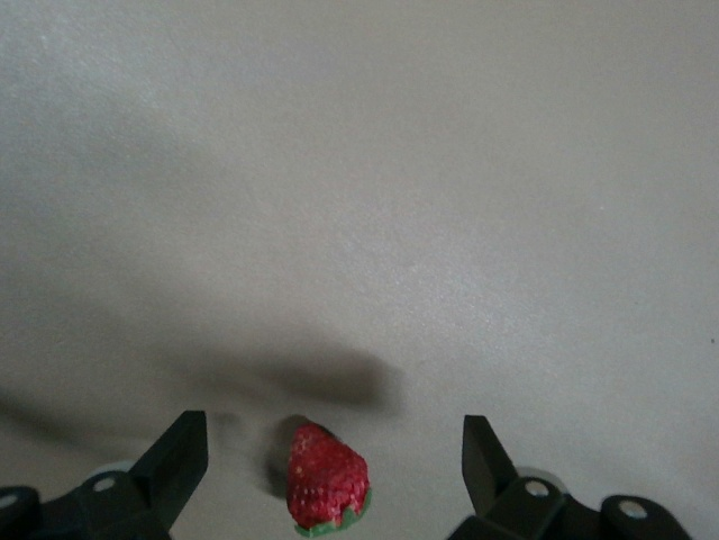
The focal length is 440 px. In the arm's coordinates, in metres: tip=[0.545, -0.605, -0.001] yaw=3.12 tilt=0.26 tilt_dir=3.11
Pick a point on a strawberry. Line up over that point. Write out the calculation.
Strawberry: at (328, 480)
Where the gripper would land: (335, 439)
Offset right in the picture ≈ -0.006 m
Offset up in the picture ≈ -0.007 m
Picture right, in the arm's axes = (cos(yaw), sin(yaw)) = (cos(3.12), sin(3.12)) = (-1.000, 0.022)
Picture up, in the arm's axes = (-sin(yaw), cos(yaw)) = (-0.022, -1.000)
Move = offset right * picture right + offset up * picture up = -0.006 * (-1.000, 0.022) + (-0.007) * (-0.022, -1.000) = (0.006, 0.007) m
Goal = tip + move = (0.545, -0.605) + (0.006, 0.007) = (0.551, -0.598) m
Distance to move = sqrt(0.006^2 + 0.007^2) = 0.009 m
Lined up to begin with (within 0.02 m)? 0.009 < 0.02, so yes
